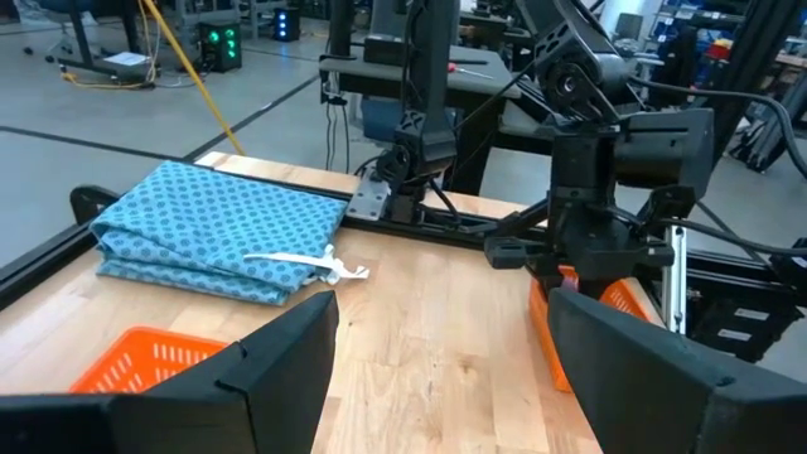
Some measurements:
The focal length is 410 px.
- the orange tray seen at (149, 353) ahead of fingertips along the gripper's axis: 18.9 cm
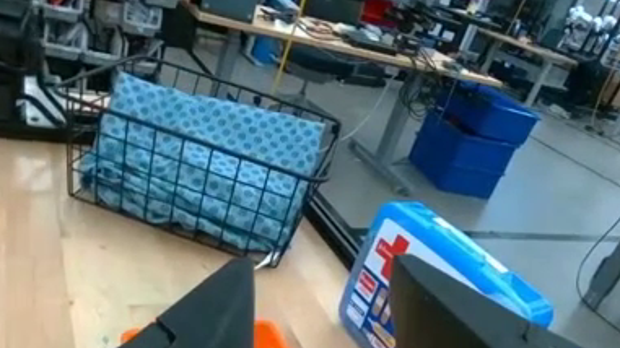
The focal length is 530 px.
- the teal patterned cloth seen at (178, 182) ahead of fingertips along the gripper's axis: 40.8 cm
